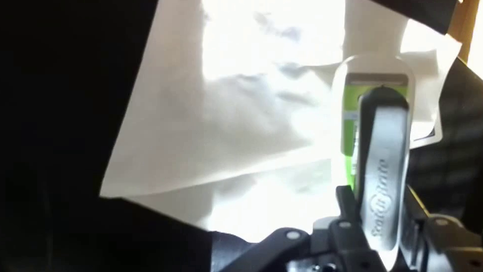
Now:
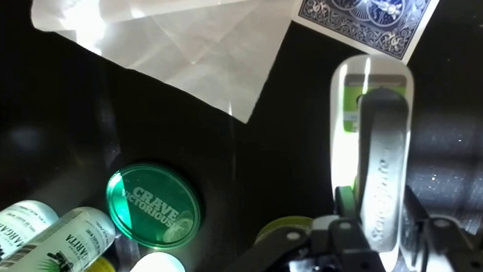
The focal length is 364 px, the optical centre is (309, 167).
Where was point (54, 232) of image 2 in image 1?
out of view
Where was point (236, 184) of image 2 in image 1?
[56, 270]
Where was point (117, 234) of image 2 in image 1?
out of view
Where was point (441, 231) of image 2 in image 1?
on the gripper
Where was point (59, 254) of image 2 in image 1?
out of view
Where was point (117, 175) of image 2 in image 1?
out of view
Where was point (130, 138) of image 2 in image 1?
out of view
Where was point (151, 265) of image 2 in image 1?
out of view
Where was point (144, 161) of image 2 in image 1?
out of view
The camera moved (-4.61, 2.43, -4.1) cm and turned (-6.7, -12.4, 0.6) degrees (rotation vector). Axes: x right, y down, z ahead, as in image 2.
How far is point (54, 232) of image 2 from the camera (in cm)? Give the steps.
In image 1: out of view, so can't triangulate
Estimated depth ~ 29.6 cm
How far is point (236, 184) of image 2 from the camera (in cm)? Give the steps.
In image 1: (56, 270)
Lens distortion: small
Corrected for the turn = (56, 270) rotated by (6.7, 12.4, -0.6) degrees = (164, 218)
Parallax in x = 164 - 236 = -72 px
Pixels from centre = 164 - 309 = -145 px
Depth = (focal length * move right - pixels from centre * move ahead) / parallax = (364 * (-4.61) - (-145) * (-4.1)) / (-72) = (-1678.04 - 594.5) / (-72) = -2272.54 / (-72) = 31.6 cm
